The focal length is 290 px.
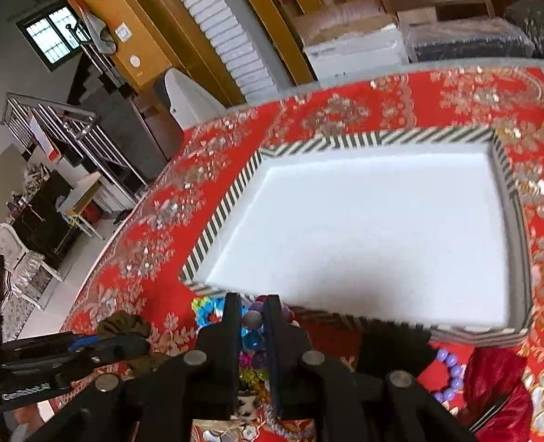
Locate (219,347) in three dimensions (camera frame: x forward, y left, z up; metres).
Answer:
(0.084, 0.016, -0.041)

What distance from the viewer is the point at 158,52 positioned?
1053 mm

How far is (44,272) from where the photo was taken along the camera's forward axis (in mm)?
2366

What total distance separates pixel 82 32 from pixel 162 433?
4.48 metres

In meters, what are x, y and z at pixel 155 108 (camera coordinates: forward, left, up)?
(1.268, 0.576, 0.575)

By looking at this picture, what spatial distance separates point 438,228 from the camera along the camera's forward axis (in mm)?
235

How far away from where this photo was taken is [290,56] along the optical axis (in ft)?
3.37

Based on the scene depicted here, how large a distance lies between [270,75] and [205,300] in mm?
1114

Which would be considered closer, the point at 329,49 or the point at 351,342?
the point at 351,342

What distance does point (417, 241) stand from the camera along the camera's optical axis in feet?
0.78

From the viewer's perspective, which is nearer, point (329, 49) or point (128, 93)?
point (329, 49)

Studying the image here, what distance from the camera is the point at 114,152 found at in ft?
7.00

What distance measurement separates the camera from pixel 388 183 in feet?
0.99

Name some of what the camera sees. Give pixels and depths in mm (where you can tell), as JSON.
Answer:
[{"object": "olive-brown fabric scrunchie", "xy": [122, 324]}, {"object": "multicoloured bead bracelet", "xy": [250, 352]}, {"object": "purple bead bracelet", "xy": [453, 370]}, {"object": "white tray", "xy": [353, 139], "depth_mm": 335}]

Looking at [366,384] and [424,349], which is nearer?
[366,384]

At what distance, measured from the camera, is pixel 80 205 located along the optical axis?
2.27 metres

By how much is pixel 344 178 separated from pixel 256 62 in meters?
1.00

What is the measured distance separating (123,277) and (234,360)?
417 millimetres
